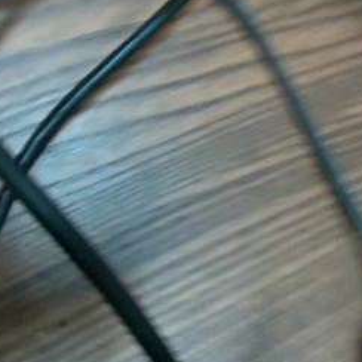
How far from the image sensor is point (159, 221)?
0.157 metres

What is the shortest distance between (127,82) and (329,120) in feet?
0.254

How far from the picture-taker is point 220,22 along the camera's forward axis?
174mm

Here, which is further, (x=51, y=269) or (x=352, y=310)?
(x=352, y=310)

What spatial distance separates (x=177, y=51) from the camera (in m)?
0.167

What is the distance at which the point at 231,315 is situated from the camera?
159mm

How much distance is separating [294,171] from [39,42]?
0.097m

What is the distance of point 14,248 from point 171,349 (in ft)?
0.189

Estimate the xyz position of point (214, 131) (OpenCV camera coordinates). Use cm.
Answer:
(1.2, -1.7, 16.7)

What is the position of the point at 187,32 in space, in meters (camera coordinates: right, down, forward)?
(0.002, -0.052, 0.170)

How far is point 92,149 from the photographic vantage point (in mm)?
154

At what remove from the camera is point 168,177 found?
0.160m

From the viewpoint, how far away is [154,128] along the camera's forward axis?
0.161 metres

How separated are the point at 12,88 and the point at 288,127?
0.311 ft

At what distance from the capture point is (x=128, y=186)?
156 millimetres

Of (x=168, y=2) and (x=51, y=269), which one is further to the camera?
(x=168, y=2)

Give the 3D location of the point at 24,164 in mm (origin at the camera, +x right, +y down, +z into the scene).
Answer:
(-47, -5, 147)

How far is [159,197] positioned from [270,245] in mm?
43

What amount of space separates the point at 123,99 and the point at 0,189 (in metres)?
0.048

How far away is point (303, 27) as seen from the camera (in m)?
0.184
